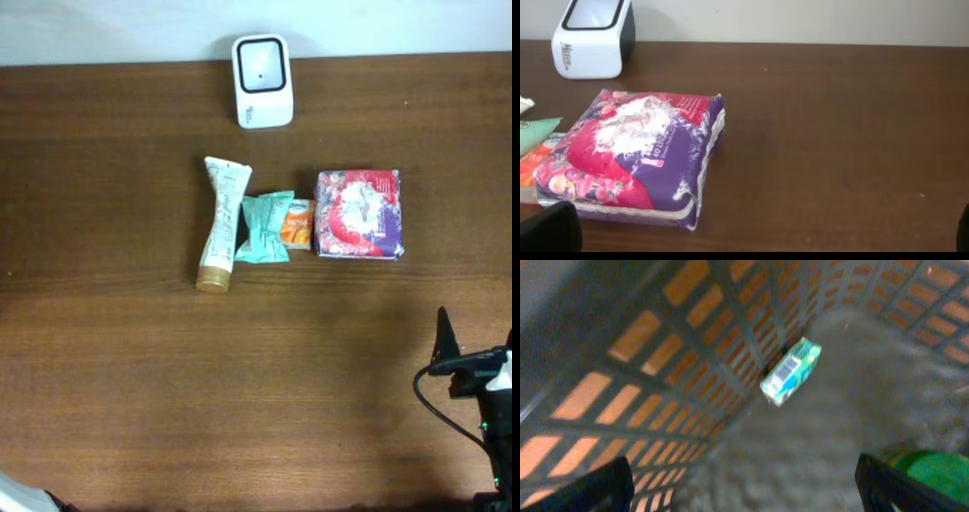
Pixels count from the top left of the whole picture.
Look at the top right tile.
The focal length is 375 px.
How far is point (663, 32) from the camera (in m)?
0.624
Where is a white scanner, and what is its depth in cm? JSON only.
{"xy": [593, 18], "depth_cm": 51.6}
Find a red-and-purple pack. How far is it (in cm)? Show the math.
Position in the image: (635, 157)
Edge pixels: (557, 146), (707, 163)
Apparent span = √((707 - 557)² + (163 - 146)²) = 151 px
True span ≈ 12.0 cm
Distance = focal length · true span / apparent span = 375 · 12.0 / 151 = 29.8 cm
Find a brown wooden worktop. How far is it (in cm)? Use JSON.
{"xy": [883, 157], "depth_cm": 37.6}
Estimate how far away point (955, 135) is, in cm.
40.7
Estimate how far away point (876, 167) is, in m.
0.362
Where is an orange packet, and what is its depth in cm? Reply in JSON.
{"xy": [520, 178], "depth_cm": 30.9}
